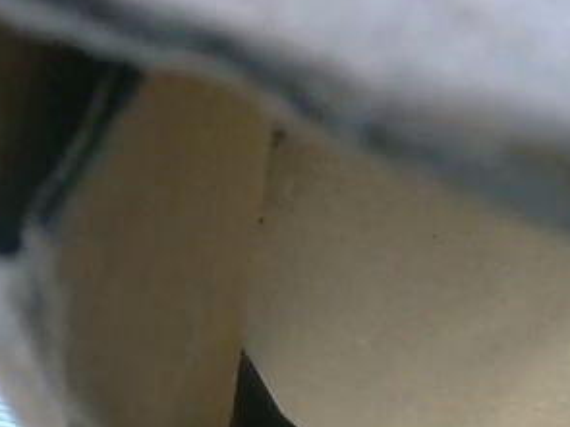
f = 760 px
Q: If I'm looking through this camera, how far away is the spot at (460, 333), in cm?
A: approximately 21.7 cm
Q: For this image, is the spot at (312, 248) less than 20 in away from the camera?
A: yes
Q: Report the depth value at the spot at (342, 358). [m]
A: approximately 0.217 m
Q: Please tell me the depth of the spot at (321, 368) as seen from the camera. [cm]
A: approximately 21.7 cm
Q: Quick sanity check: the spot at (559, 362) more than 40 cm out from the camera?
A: no
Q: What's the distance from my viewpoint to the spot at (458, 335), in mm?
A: approximately 217 mm
